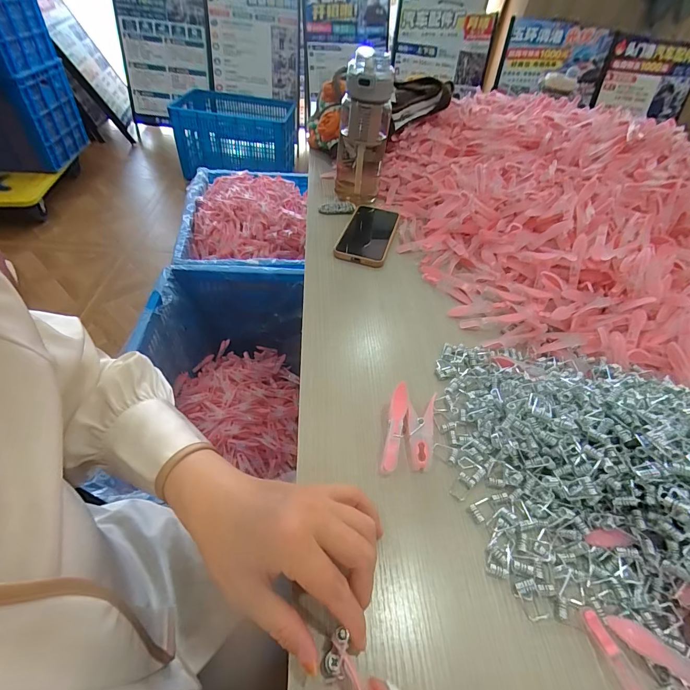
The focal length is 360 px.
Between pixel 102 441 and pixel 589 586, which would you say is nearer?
pixel 589 586

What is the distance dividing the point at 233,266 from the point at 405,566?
92.4 centimetres

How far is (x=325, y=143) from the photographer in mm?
744

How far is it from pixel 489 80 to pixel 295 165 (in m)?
1.27

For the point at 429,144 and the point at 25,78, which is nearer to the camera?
the point at 429,144

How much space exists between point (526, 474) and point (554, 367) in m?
0.13

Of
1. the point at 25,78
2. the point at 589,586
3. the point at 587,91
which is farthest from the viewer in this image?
the point at 587,91

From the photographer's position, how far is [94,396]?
0.998 feet

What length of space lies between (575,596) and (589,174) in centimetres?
58.5

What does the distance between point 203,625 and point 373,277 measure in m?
0.47

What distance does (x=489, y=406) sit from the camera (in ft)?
1.14

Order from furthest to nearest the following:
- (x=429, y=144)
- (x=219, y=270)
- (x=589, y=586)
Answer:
(x=219, y=270) → (x=429, y=144) → (x=589, y=586)

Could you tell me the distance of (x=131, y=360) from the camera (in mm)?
333

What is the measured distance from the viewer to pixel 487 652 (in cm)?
23.5

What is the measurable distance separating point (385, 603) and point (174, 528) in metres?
0.29

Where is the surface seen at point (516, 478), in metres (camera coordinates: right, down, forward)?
(0.148, 0.114, 0.309)

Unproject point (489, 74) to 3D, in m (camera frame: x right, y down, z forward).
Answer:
(0.868, -1.622, 2.156)

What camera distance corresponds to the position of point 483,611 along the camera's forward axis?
25.0 cm

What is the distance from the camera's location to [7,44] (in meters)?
1.54

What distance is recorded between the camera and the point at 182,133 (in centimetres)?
218.7

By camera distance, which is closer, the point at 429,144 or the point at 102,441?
the point at 102,441

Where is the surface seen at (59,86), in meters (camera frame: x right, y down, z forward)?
(-1.427, -1.291, 1.800)

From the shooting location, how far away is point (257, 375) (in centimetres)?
104.4
